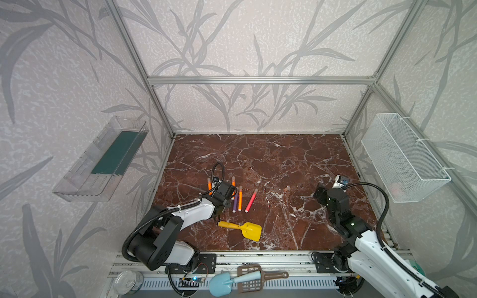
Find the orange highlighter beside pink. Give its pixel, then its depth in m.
(240, 194), 0.945 m
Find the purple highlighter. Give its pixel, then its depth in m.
(236, 199), 0.926 m
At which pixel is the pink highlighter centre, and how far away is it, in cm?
(248, 207), 90.8 cm
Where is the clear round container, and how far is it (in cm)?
(128, 282), 66.7 cm
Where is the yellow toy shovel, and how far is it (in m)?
(251, 231), 0.824 m
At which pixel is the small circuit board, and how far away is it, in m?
(193, 279), 0.721 m
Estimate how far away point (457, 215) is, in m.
0.609
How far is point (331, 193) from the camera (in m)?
0.639
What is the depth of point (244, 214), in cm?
89.4
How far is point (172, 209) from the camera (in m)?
0.497
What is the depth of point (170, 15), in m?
0.759
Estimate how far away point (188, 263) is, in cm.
63.5
